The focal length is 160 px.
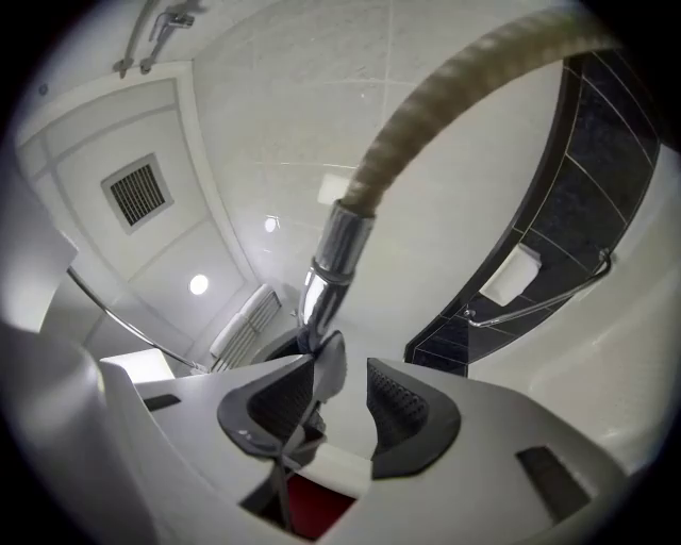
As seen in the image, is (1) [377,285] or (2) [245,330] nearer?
(1) [377,285]

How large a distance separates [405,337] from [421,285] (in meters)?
0.482

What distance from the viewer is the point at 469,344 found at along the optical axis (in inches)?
28.49

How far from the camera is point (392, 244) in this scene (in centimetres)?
52.7

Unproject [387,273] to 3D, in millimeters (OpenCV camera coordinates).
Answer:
(181, -12, 625)

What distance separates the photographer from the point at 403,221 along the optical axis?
17.99 inches

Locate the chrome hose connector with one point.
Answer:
[334,256]

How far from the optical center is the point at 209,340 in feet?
2.875

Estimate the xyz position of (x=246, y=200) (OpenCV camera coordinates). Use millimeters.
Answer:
(-449, -353, 646)

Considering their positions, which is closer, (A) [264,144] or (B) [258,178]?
(A) [264,144]

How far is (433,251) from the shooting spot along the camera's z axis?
48.0cm

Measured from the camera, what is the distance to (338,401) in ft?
2.494

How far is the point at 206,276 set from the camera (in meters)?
0.825

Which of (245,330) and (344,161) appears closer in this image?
(344,161)

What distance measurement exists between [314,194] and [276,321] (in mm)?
886

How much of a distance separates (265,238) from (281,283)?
370 millimetres

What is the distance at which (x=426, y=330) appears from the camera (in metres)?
0.782

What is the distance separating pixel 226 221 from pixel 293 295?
0.644 metres
